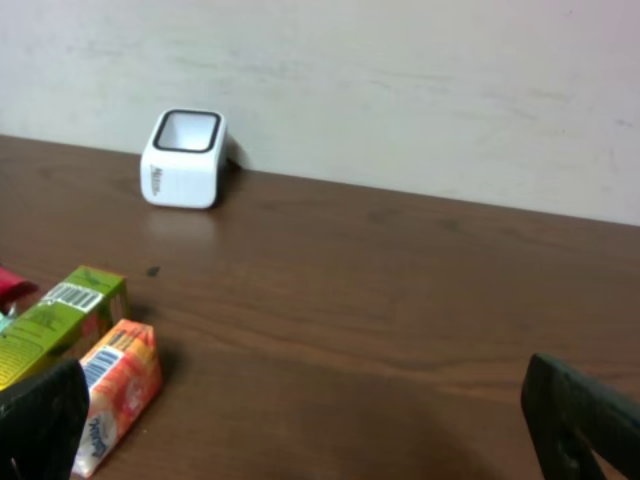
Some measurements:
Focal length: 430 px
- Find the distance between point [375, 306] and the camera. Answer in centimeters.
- 39 centimeters
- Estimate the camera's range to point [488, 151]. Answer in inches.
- 22 inches
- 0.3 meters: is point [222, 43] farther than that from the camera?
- yes
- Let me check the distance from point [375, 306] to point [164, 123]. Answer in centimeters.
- 34 centimeters
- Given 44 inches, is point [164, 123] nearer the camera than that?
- yes
